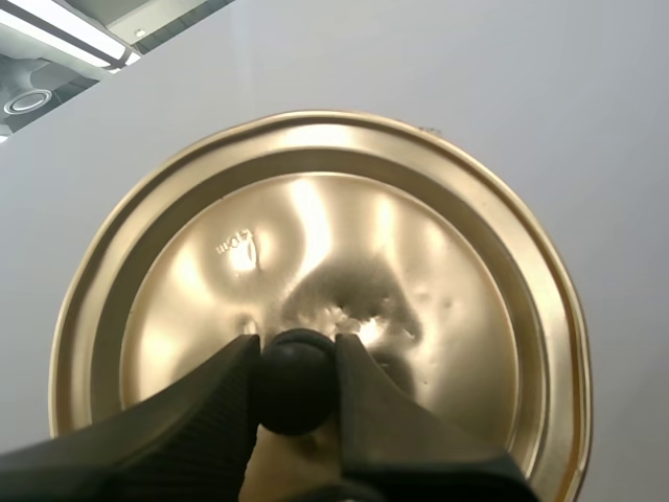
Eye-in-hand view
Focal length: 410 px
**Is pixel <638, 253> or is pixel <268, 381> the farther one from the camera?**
pixel <638, 253>

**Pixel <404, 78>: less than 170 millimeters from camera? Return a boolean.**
false

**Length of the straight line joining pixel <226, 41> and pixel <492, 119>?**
about 231 millimeters

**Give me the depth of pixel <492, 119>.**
about 337 millimeters

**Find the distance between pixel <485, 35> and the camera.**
about 333 millimeters

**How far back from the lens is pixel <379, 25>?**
about 334 millimeters

